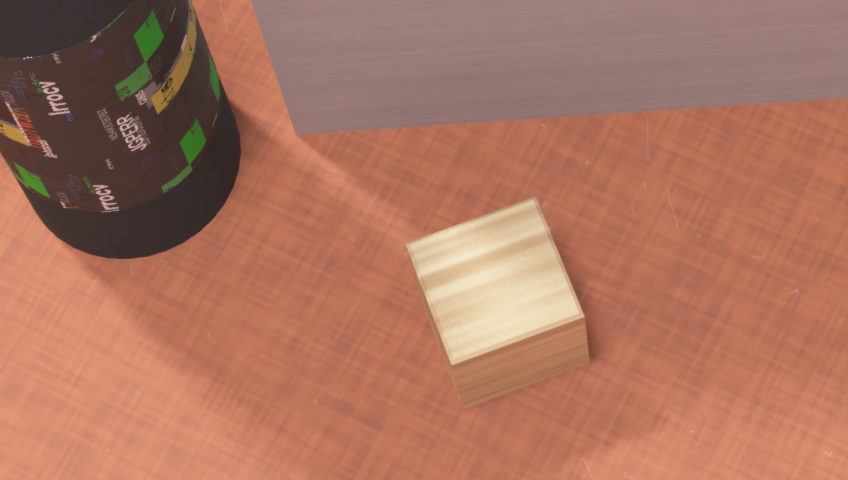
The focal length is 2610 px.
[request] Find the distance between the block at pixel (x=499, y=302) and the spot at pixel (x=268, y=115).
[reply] 13.0 centimeters.
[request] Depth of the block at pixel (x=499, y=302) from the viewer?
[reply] 81.8 centimeters.
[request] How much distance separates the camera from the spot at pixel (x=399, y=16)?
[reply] 82.1 centimeters.
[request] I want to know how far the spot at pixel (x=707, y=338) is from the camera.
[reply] 85.4 centimeters.
